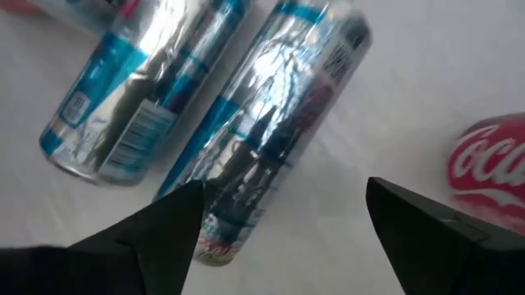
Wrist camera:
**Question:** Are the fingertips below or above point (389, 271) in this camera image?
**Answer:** above

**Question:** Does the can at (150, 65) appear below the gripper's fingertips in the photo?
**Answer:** no

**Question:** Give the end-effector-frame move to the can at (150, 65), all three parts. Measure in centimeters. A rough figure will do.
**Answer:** 6 centimeters left, 5 centimeters up, 3 centimeters forward

